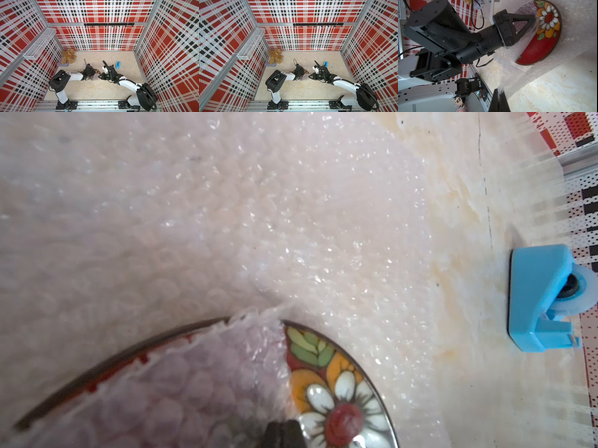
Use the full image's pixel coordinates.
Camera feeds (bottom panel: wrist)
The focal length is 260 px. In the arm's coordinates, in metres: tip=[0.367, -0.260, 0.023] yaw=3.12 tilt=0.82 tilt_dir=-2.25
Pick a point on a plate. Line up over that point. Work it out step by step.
Plate: pixel (342, 420)
Going straight down, the gripper lands at: (264, 426)
Offset right in the image: about 0.031 m
Offset up in the image: about 0.000 m
Image right, in the arm's axes = (cos(yaw), sin(yaw)) = (cos(3.12), sin(3.12)) = (-1.000, 0.022)
Image up, in the arm's axes = (-sin(yaw), cos(yaw)) = (-0.022, -1.000)
Move = offset right * image right + offset up * image up = 0.031 * (-1.000, 0.022) + 0.000 * (-0.022, -1.000) = (-0.031, 0.001) m
Target = tip + move = (0.367, -0.260) + (-0.031, 0.001) = (0.336, -0.259) m
Distance to move = sqrt((-0.031)^2 + 0.001^2) = 0.031 m
Lined up before the move (within 0.02 m)? 0.031 >= 0.02, so no
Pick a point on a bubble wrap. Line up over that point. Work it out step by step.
Bubble wrap: pixel (188, 202)
Going straight down, the gripper lands at: (264, 426)
Offset right in the image: about -0.035 m
Offset up in the image: about 0.080 m
Image right, in the arm's axes = (cos(yaw), sin(yaw)) = (cos(3.12), sin(3.12)) = (-1.000, 0.022)
Image up, in the arm's axes = (-sin(yaw), cos(yaw)) = (-0.022, -1.000)
Move = offset right * image right + offset up * image up = -0.035 * (-1.000, 0.022) + 0.080 * (-0.022, -1.000) = (0.033, -0.081) m
Target = tip + move = (0.367, -0.260) + (0.033, -0.081) = (0.400, -0.341) m
Distance to move = sqrt(0.033^2 + (-0.081)^2) = 0.087 m
Lined up before the move (within 0.02 m)? 0.087 >= 0.02, so no
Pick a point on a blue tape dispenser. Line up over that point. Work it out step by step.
Blue tape dispenser: pixel (539, 297)
Going straight down, the gripper lands at: (264, 426)
Offset right in the image: about 0.288 m
Offset up in the image: about 0.065 m
Image right, in the arm's axes = (cos(yaw), sin(yaw)) = (cos(3.12), sin(3.12)) = (-1.000, 0.022)
Image up, in the arm's axes = (-sin(yaw), cos(yaw)) = (-0.022, -1.000)
Move = offset right * image right + offset up * image up = 0.288 * (-1.000, 0.022) + 0.065 * (-0.022, -1.000) = (-0.289, -0.059) m
Target = tip + move = (0.367, -0.260) + (-0.289, -0.059) = (0.078, -0.319) m
Distance to move = sqrt((-0.289)^2 + (-0.059)^2) = 0.295 m
Lined up before the move (within 0.02 m)? 0.295 >= 0.02, so no
